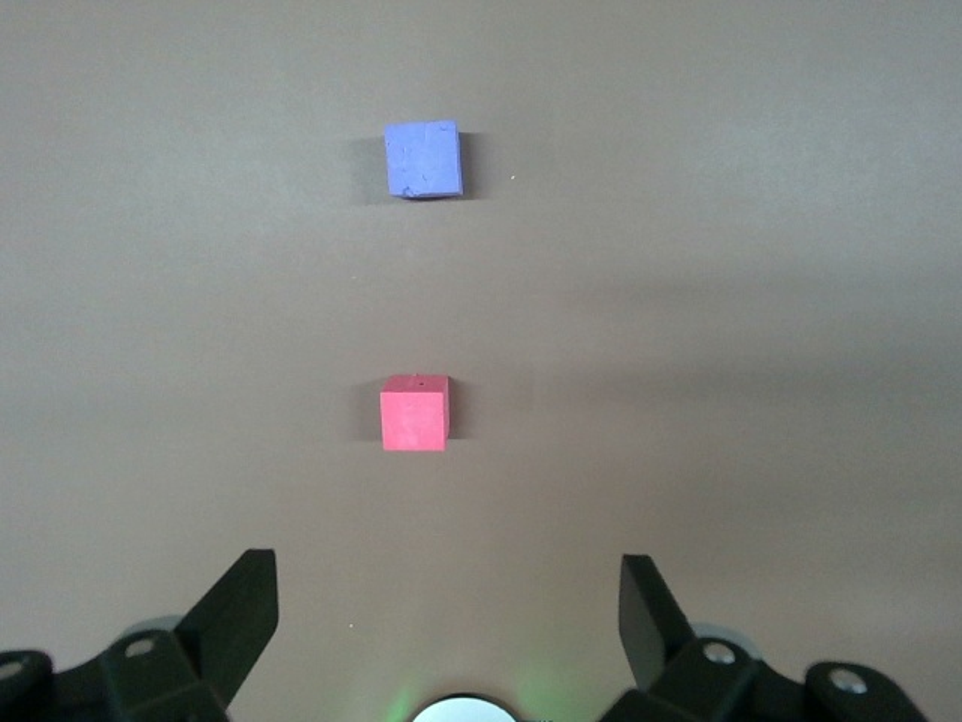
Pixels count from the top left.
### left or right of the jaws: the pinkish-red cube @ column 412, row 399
Left

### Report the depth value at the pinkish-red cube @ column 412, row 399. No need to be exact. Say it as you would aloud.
Fifty-five centimetres

